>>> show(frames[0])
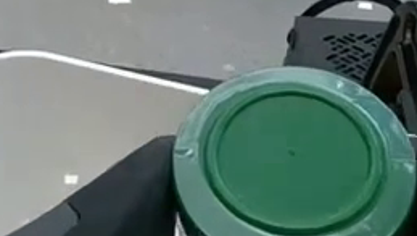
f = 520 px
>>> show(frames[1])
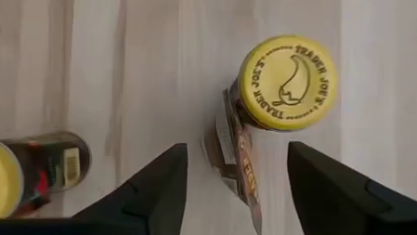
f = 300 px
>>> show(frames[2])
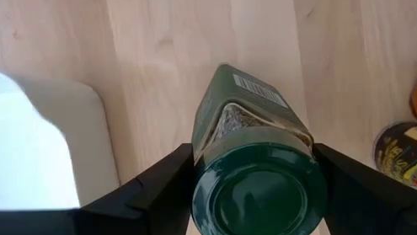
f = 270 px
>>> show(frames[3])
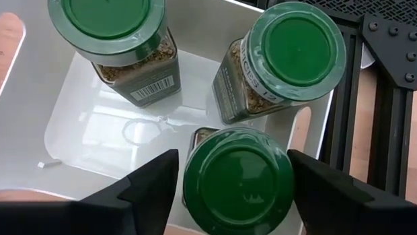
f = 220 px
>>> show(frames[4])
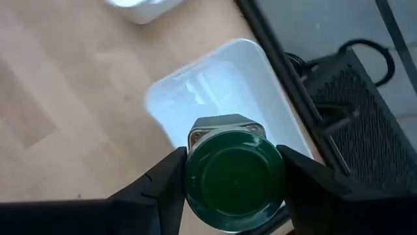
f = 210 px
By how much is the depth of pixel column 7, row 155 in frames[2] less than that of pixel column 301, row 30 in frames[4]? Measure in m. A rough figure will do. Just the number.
0.93
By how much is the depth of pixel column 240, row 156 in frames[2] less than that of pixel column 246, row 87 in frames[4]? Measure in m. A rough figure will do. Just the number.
0.22
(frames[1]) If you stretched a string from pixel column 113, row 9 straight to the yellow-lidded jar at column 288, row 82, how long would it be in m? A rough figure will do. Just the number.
0.18
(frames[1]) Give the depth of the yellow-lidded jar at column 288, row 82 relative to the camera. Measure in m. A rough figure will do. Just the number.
0.15
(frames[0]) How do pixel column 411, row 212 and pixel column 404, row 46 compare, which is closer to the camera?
pixel column 411, row 212
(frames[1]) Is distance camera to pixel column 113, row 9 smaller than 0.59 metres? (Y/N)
Y
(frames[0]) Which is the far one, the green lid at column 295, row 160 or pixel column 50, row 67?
pixel column 50, row 67
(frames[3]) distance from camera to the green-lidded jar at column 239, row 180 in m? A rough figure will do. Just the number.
0.08
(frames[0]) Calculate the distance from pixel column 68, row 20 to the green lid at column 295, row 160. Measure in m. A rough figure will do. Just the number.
1.38
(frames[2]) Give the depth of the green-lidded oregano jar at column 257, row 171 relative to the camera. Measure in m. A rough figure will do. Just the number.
0.08
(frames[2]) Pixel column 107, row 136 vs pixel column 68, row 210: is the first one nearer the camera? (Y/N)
N
